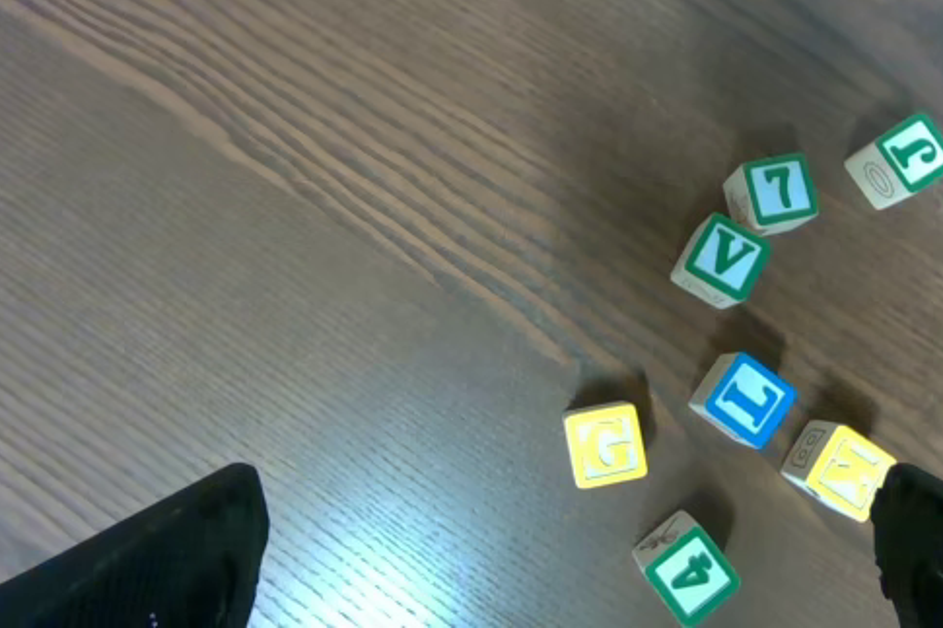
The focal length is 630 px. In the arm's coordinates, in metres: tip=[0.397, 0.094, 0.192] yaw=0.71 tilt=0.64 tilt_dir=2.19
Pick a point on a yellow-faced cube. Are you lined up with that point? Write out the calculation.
Yellow-faced cube: pixel (601, 426)
Spot straight below the gripper: (535, 428)
Error right in the picture ≈ 0.027 m
Error up in the picture ≈ 0.002 m
Picture right, in the arm's axes = (cos(yaw), sin(yaw)) = (cos(0.71), sin(0.71)) = (0.758, 0.652)
Picture up, in the arm's axes = (-sin(yaw), cos(yaw)) = (-0.652, 0.758)
Move = error right × picture right + error up × picture up = 0.027 × (0.758, 0.652) + 0.002 × (-0.652, 0.758) = (0.019, 0.019) m
Target = tip + move = (0.397, 0.094) + (0.019, 0.019) = (0.416, 0.113) m
Length of the move = √(0.019² + 0.019²) = 0.027 m
Lined up (within 0.02 m)? 0.027 ≥ 0.02, so no
